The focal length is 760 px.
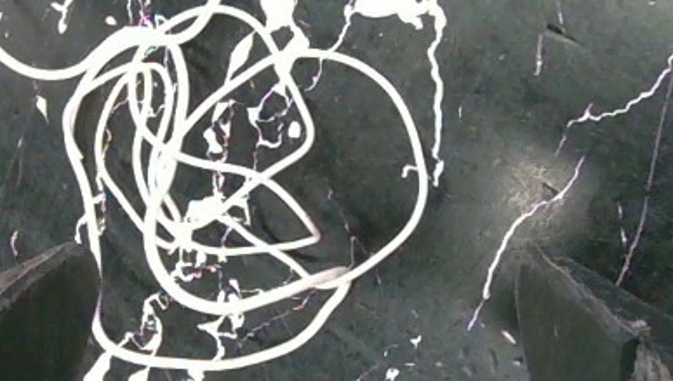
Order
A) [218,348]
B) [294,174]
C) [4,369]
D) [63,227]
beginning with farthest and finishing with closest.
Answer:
1. [63,227]
2. [218,348]
3. [294,174]
4. [4,369]

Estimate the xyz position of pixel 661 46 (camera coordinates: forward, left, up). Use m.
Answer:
(0.165, -0.072, 0.032)

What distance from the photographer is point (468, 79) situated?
0.186 meters

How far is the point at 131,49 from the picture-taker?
0.232 metres

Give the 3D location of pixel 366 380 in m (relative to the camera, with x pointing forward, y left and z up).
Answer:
(0.216, -0.008, -0.054)

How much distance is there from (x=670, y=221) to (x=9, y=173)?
0.216 meters

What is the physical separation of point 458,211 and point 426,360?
0.043 metres

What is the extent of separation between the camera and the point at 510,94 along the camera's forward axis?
0.182 m

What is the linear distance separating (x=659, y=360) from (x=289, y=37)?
0.144 m

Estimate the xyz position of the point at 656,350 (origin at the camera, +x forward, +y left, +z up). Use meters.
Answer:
(0.090, -0.038, -0.019)

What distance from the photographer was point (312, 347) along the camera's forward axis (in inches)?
8.76

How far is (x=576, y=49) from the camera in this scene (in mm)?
173

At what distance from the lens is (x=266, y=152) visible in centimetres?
21.7

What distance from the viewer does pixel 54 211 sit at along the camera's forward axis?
0.261 meters

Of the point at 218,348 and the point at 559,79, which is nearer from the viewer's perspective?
the point at 559,79

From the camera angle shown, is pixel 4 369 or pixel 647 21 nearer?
pixel 4 369

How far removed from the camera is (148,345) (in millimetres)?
253

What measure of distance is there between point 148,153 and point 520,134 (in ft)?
0.384

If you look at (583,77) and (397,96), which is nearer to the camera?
(583,77)

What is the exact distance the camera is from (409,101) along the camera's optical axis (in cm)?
19.4

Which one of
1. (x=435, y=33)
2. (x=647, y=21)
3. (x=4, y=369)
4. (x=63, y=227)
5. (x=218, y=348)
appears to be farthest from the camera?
(x=63, y=227)

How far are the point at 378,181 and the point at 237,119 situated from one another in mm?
47

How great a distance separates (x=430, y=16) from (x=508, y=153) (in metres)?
0.039
